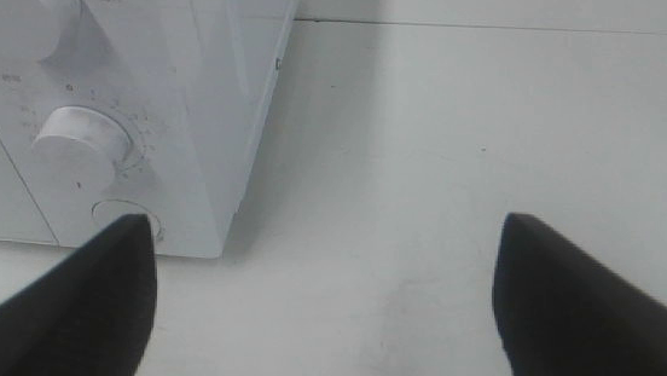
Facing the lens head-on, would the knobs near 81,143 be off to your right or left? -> right
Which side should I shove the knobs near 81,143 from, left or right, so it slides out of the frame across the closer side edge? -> right
